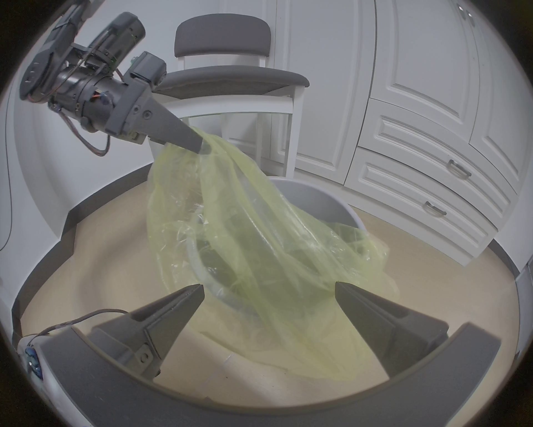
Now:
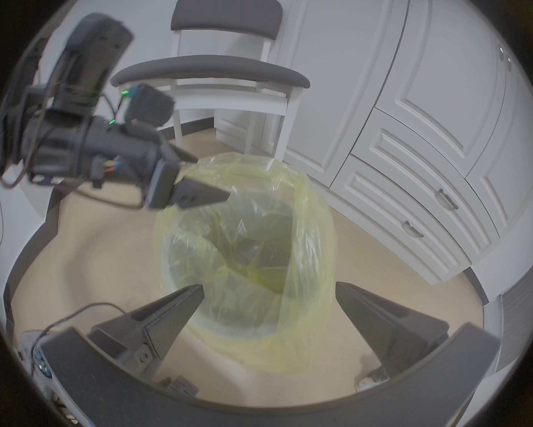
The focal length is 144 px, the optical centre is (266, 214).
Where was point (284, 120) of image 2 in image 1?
[291, 120]
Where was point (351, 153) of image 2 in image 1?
[358, 146]
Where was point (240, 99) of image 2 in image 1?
[251, 102]
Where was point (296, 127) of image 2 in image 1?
[302, 132]
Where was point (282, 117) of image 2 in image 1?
[290, 116]
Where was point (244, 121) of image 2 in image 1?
[251, 137]
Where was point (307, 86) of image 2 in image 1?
[307, 85]
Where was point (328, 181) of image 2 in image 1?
[341, 178]
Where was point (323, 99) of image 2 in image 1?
[322, 101]
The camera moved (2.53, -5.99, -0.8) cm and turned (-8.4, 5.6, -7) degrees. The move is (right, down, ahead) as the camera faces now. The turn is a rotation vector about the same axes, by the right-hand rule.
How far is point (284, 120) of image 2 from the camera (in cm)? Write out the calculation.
Match in image 1: (291, 120)
Lens distortion: too large to triangulate
Estimated depth: about 28.2 cm
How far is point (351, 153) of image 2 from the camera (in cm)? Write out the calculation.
Match in image 1: (358, 146)
Lens distortion: too large to triangulate
Estimated depth: about 46.0 cm
